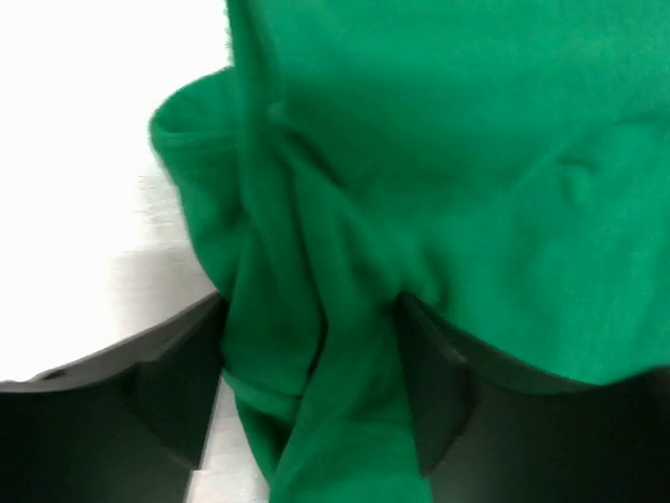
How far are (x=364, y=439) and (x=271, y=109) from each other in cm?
11.5

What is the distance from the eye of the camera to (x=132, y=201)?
0.449 ft

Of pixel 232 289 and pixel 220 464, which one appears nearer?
pixel 232 289

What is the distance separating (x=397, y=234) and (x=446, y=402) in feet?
0.196

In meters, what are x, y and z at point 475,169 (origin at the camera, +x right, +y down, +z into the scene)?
(0.047, -0.027, 0.130)

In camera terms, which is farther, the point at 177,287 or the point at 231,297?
the point at 177,287

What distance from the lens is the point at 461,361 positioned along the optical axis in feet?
0.275

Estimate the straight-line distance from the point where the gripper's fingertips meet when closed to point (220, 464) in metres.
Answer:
0.089

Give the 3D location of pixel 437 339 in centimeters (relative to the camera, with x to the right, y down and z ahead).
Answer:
(2.6, 2.0, 9.7)

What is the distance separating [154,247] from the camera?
0.468 feet

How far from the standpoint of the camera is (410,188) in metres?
0.129

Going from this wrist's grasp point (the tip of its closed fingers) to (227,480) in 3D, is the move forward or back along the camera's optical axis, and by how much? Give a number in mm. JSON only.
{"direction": "forward", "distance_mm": 31}

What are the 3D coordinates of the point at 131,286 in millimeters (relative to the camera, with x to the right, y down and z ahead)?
(-70, 11, 146)

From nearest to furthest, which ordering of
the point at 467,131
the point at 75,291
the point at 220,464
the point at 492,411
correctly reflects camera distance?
the point at 492,411 < the point at 467,131 < the point at 75,291 < the point at 220,464

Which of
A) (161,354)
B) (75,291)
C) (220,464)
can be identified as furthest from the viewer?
(220,464)

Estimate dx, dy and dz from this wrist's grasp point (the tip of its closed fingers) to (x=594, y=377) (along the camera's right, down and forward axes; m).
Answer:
(0.119, 0.035, 0.024)

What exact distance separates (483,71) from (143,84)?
10.3 cm

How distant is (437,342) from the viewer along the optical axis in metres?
0.095

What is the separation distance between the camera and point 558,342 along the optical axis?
0.158m

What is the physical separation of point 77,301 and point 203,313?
0.059 meters

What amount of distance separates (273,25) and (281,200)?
45 millimetres

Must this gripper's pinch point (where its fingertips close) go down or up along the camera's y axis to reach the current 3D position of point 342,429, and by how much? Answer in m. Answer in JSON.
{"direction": "down", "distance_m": 0.044}

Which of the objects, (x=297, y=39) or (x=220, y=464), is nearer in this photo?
(x=297, y=39)

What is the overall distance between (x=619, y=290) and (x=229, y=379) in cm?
15.1

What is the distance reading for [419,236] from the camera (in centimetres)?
13.4

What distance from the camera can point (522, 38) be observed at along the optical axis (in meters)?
0.121

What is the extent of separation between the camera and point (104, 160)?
131 millimetres
